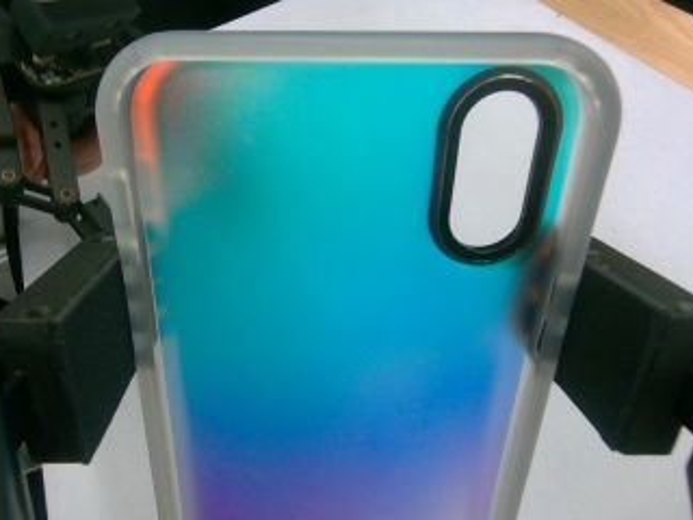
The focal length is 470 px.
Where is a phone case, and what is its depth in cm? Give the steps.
Pixel: (419, 395)
Edge pixels: (126, 276), (577, 276)
Apparent size = 577 - 126 = 451 px
Actual size ≈ 7.4 cm
Depth = focal length * actual size / apparent size = 470 * 7.4 / 451 = 7.7 cm
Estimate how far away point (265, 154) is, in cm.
7.2
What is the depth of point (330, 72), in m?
0.066
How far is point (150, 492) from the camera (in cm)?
25.1
